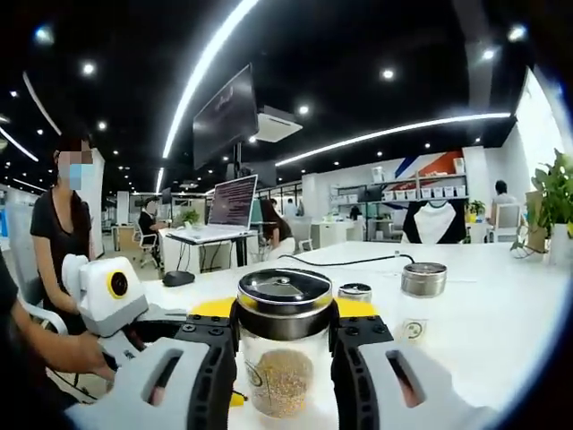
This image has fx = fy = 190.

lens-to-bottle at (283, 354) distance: 0.078 metres.
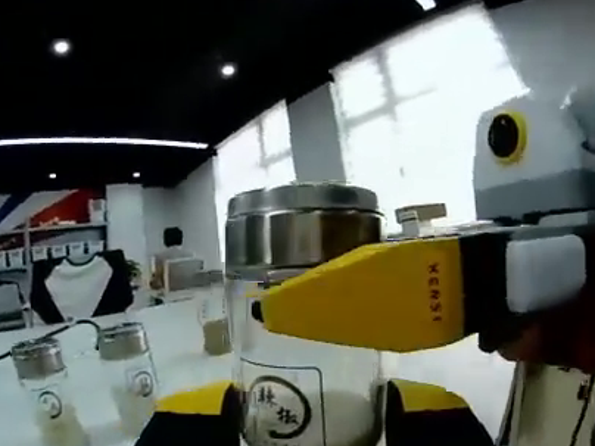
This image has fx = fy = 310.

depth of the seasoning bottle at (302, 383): 0.077 metres.
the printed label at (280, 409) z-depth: 0.078 metres.
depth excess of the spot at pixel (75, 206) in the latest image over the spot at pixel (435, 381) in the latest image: 3.934 metres.
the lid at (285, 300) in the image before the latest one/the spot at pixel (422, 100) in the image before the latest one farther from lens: The spot at pixel (422, 100) in the image before the latest one.
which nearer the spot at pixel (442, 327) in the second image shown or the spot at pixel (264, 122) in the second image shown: The spot at pixel (442, 327) in the second image shown.
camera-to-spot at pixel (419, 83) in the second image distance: 2.289 metres.
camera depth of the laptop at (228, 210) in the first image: 0.847 metres.
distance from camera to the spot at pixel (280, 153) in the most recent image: 3.512 metres.
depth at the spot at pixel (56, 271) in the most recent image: 0.964 metres.
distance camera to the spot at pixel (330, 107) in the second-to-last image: 3.000 metres.
